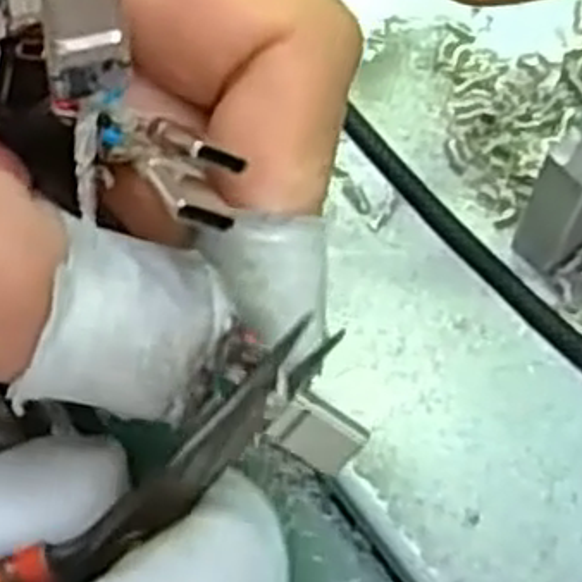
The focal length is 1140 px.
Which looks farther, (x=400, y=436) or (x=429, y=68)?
(x=429, y=68)

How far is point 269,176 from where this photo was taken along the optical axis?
0.444ft

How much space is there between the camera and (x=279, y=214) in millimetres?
135

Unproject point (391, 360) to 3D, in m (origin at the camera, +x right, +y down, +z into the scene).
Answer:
(0.019, 0.013, 0.221)

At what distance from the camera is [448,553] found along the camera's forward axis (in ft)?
0.678

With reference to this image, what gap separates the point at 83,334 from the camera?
12.0 cm

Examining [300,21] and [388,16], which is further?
[388,16]

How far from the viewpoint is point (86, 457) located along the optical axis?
146mm

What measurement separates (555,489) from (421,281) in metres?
0.046

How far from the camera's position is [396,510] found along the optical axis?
0.210m

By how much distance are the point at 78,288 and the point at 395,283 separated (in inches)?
4.58

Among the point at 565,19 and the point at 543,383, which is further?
the point at 565,19

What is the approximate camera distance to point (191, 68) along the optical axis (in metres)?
0.136

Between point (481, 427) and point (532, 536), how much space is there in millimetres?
21

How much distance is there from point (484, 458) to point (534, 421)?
0.012m

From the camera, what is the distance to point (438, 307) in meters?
0.225

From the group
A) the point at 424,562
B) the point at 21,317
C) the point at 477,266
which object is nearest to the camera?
the point at 21,317

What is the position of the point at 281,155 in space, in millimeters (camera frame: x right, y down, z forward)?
(-1, -16, 135)

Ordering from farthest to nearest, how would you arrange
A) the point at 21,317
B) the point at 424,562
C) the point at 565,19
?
the point at 565,19, the point at 424,562, the point at 21,317

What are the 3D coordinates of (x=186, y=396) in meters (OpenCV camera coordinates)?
(-0.012, 0.012, 0.129)

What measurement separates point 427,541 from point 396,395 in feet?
0.089

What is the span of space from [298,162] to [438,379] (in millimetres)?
94

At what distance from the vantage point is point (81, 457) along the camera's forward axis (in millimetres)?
145
